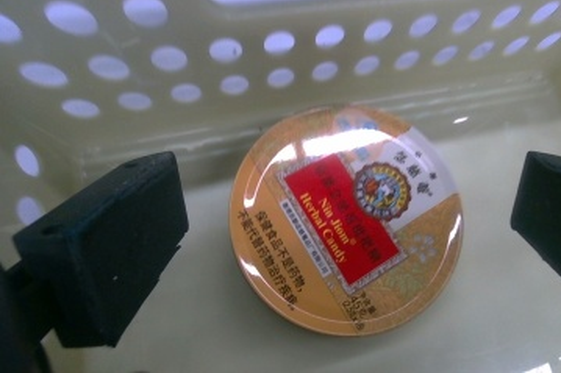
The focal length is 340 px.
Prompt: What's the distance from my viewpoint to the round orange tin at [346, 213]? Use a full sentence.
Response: Relative to the camera, the round orange tin at [346, 213] sits at a depth of 98 millimeters.

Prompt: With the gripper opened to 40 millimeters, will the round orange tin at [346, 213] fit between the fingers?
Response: No

